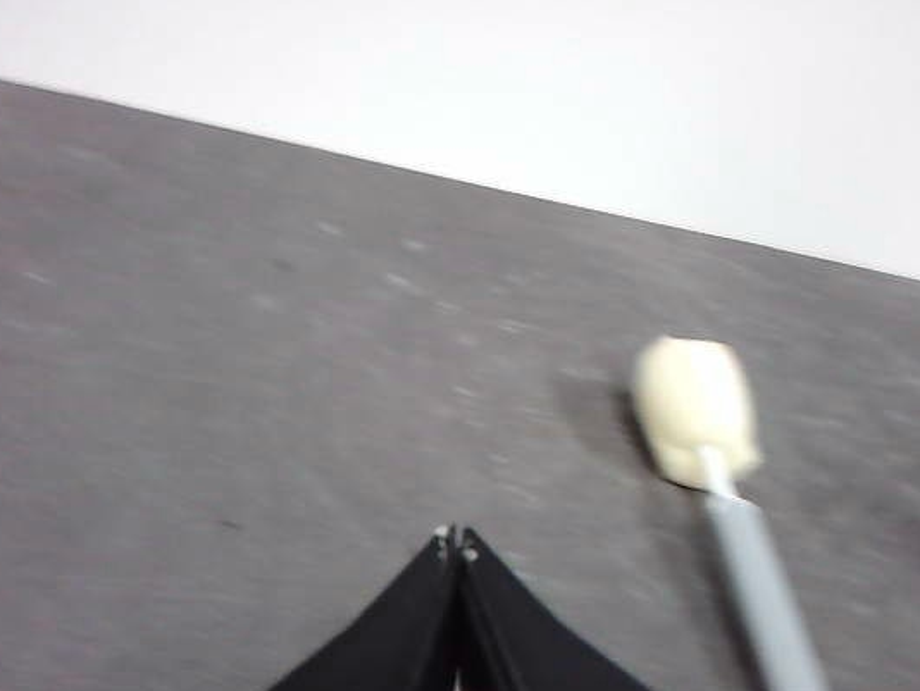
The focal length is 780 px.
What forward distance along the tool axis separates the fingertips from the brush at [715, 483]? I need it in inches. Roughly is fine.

9

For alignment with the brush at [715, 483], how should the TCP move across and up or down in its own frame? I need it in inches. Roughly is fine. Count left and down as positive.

-5, 4

